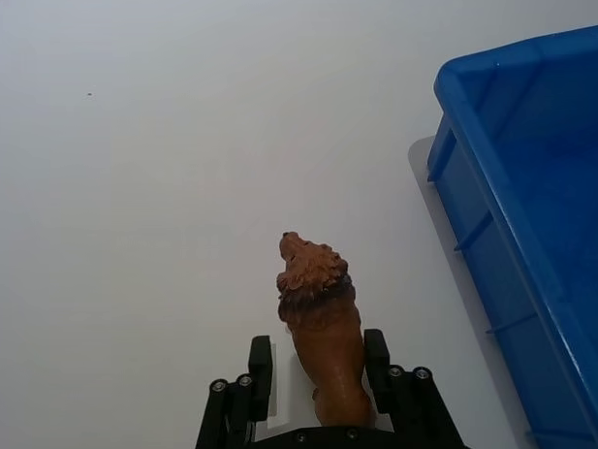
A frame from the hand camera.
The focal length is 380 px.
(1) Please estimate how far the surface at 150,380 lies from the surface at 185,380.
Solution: About 1.9 cm
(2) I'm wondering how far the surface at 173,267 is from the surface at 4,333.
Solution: About 10.2 cm
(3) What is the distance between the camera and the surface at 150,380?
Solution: About 20.2 cm
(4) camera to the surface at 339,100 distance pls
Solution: About 27.0 cm
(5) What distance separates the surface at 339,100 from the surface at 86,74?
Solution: About 20.1 cm
